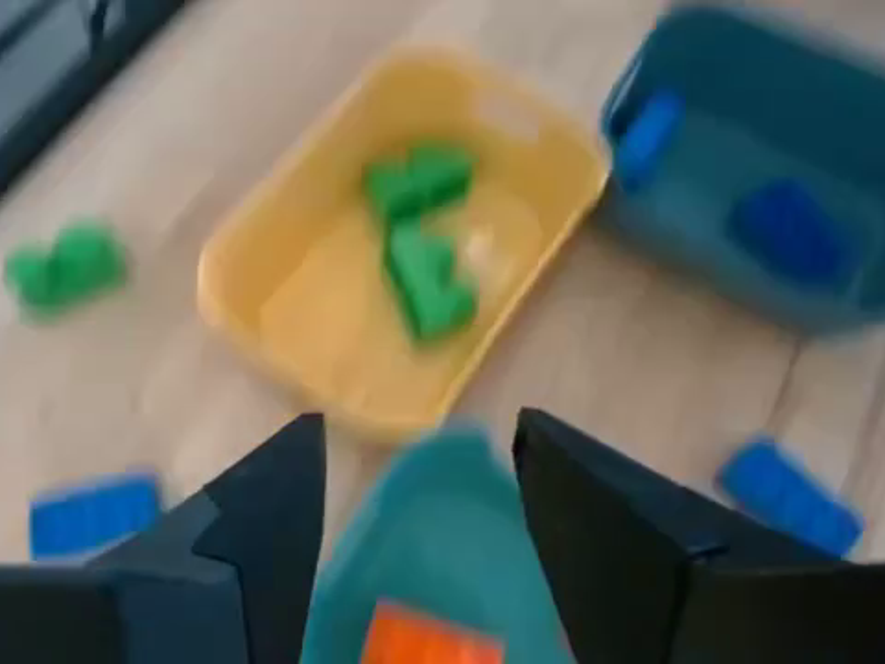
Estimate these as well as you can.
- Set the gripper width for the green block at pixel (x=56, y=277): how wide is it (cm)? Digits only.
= 4.0
